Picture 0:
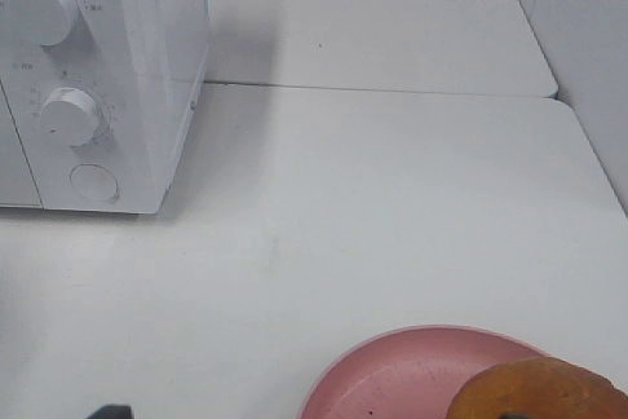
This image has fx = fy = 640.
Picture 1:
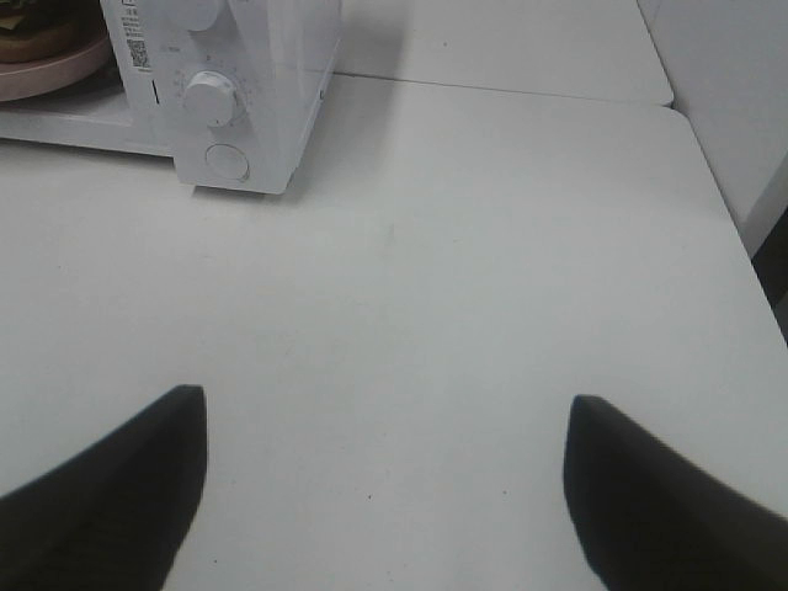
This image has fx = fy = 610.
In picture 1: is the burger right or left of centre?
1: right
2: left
2: left
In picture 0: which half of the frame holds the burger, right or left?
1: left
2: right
2: right
